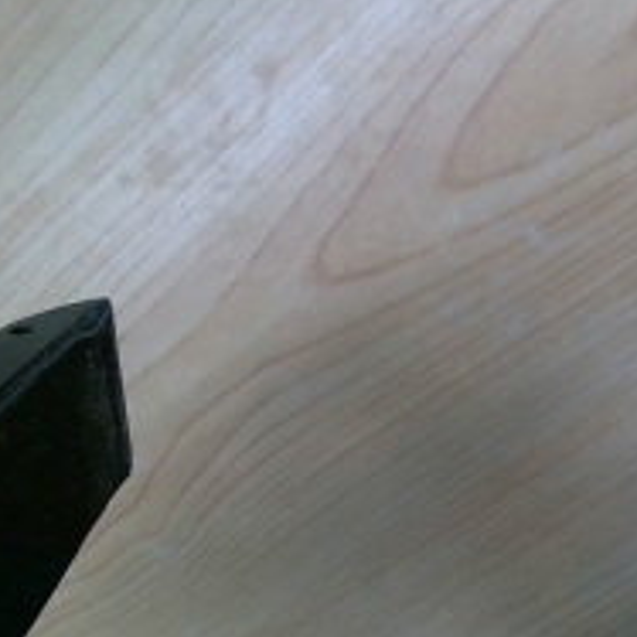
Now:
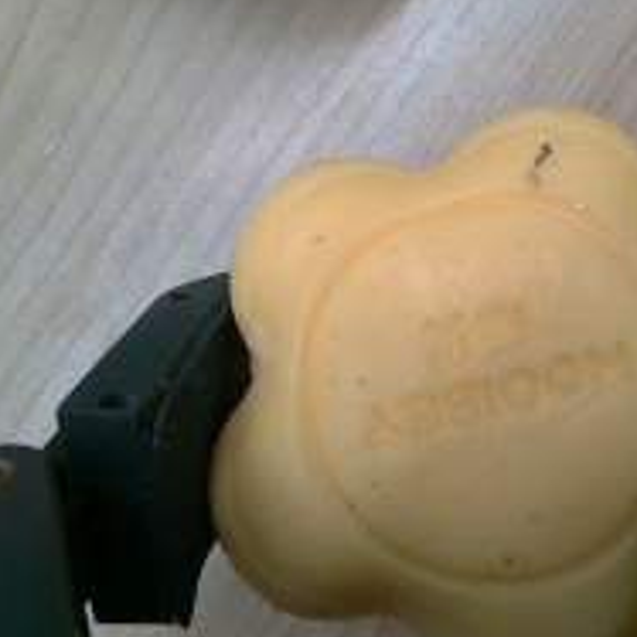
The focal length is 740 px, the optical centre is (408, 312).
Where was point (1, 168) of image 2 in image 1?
out of view
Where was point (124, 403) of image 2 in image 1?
on the gripper
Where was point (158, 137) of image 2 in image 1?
out of view
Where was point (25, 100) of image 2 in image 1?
out of view
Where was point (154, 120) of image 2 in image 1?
out of view
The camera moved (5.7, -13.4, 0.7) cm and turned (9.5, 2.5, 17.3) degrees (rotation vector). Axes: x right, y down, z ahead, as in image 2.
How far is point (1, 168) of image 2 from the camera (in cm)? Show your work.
Match in image 1: out of view, so can't triangulate
Depth ≈ 12.3 cm
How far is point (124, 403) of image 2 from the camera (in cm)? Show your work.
Match in image 1: it moves with the camera, so can't triangulate
Depth ≈ 6.5 cm
